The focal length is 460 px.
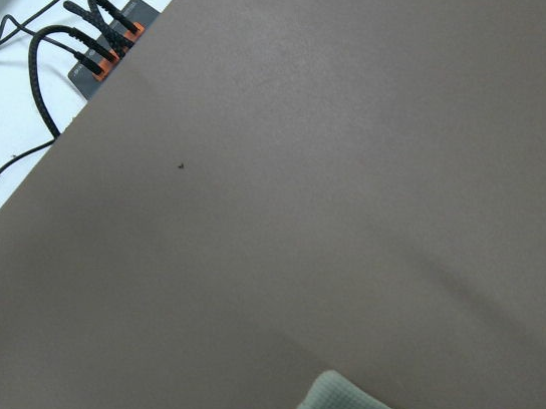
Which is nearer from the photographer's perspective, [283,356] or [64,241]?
[283,356]

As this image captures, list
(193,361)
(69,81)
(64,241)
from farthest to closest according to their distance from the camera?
(69,81)
(64,241)
(193,361)

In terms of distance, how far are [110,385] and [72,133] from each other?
15.3 cm

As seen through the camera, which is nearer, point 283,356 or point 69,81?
point 283,356

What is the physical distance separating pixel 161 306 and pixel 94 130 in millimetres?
117

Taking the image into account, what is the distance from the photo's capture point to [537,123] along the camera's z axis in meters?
0.225

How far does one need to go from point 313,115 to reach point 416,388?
0.148 m

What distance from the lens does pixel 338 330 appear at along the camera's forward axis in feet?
0.764

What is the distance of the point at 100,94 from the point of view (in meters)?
0.294

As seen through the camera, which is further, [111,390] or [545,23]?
[111,390]

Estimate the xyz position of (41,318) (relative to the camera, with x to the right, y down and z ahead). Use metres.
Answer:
(-0.136, 0.067, 0.278)

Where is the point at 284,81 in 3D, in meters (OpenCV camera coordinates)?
(0.007, -0.070, 0.264)

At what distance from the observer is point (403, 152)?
239 mm

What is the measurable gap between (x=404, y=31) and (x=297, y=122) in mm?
77

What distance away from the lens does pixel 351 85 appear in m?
0.253

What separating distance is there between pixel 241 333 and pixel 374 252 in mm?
82

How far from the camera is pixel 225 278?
253 mm

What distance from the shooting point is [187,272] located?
0.259 meters

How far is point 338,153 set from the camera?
248mm

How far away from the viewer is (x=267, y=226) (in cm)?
25.2

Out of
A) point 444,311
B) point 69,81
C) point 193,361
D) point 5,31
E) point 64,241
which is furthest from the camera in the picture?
point 5,31

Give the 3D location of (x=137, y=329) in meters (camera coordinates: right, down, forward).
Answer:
(-0.075, 0.069, 0.262)

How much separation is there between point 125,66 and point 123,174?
0.230 ft
